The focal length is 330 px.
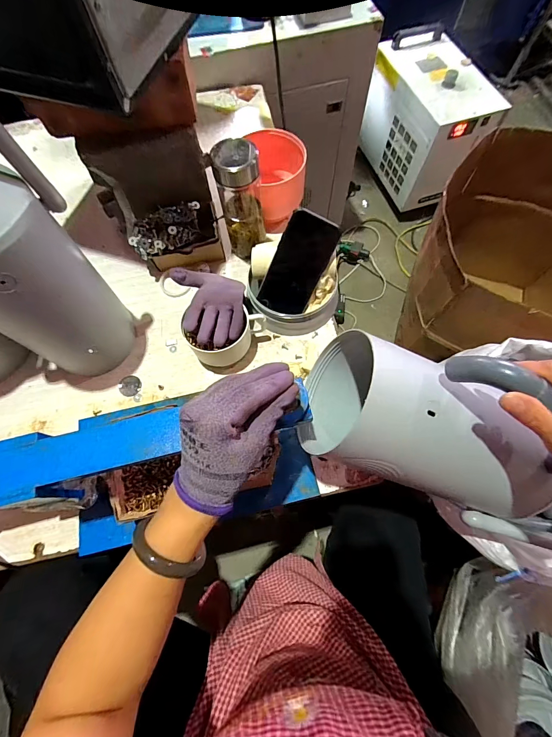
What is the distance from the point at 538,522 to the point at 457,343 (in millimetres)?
482

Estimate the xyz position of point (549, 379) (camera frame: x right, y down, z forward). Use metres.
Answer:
(0.227, 0.009, 0.272)

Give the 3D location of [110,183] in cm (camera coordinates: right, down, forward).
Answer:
(-28.4, -31.7, 56.2)

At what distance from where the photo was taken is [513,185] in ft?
3.704

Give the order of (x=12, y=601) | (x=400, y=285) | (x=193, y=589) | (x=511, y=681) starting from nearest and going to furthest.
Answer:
(x=12, y=601) < (x=511, y=681) < (x=193, y=589) < (x=400, y=285)

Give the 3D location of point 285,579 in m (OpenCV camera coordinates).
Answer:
(0.018, 0.393, 0.610)

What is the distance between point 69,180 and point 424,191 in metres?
1.326

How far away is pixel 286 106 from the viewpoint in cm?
94.7

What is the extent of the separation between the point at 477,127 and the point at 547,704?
162.2 cm

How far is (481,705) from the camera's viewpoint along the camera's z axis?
1.474 feet

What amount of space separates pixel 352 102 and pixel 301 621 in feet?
4.379

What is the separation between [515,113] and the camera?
204.3 cm

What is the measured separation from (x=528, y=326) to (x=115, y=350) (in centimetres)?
87.6

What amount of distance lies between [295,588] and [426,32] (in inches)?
76.04

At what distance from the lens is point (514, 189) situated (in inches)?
44.86

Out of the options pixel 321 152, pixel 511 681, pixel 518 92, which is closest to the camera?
pixel 511 681

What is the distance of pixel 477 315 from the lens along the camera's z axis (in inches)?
32.98

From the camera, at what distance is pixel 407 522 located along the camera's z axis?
0.580 meters

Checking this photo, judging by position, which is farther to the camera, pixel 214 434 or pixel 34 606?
pixel 34 606

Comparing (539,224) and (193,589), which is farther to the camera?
(539,224)

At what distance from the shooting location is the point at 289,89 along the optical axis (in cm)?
91.1

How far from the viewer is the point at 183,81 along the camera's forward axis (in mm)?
463
